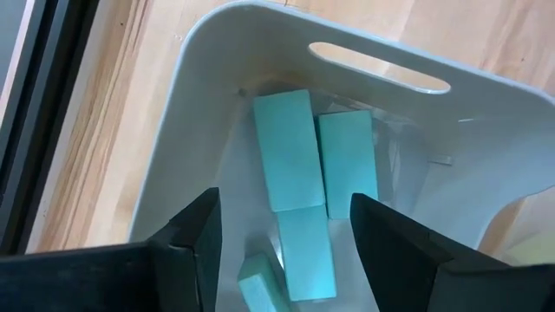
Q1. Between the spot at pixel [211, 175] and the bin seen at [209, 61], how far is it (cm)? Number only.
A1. 7

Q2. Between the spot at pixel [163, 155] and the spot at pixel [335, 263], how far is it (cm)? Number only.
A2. 13

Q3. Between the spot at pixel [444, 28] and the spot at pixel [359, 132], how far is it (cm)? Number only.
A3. 8

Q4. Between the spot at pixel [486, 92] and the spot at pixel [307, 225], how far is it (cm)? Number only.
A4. 11

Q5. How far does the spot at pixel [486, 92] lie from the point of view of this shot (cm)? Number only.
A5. 10

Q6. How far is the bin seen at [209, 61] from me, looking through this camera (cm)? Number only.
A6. 11

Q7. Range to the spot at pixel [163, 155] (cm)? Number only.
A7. 11

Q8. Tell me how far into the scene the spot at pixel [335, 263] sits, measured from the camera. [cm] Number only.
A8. 18

